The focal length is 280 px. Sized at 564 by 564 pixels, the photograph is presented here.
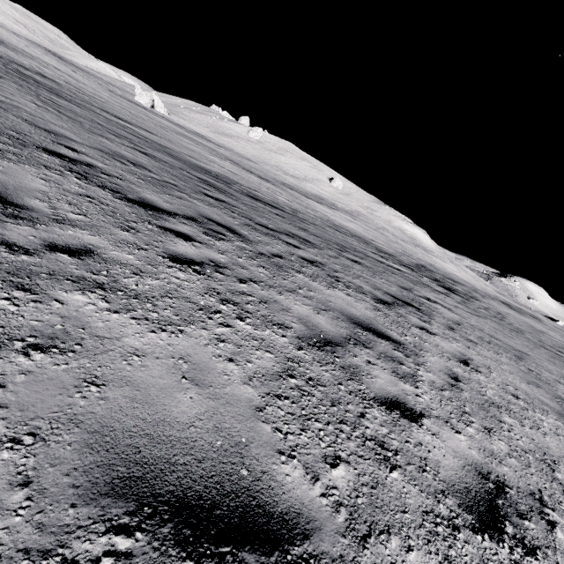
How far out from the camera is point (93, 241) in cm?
327

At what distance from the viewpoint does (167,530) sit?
130cm

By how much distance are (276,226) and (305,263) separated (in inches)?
133

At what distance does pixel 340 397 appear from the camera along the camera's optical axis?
2.83 meters

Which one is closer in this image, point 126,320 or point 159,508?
point 159,508

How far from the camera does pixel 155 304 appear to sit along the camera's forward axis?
2.77 meters

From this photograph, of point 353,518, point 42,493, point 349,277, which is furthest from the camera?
point 349,277

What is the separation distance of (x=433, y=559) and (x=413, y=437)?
110cm

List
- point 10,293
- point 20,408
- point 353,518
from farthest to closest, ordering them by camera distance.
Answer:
1. point 10,293
2. point 353,518
3. point 20,408

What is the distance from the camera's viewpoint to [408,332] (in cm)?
589

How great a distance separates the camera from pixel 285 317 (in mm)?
3838

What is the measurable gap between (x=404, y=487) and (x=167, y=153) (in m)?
15.5

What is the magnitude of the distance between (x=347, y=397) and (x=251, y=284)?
7.09 feet

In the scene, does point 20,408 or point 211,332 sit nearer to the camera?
point 20,408

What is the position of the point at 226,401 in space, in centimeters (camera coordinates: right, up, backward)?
(-42, -90, -212)

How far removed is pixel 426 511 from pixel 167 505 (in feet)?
6.11

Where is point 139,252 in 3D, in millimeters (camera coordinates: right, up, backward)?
(-1799, 373, -3564)

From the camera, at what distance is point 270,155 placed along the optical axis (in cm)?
6538

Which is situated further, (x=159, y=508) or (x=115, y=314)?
(x=115, y=314)

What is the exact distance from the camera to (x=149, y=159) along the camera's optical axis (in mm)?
10039

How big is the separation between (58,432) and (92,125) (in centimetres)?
1308

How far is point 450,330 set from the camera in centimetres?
795

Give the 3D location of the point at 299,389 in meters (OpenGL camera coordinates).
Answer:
(0.16, -1.00, -2.64)
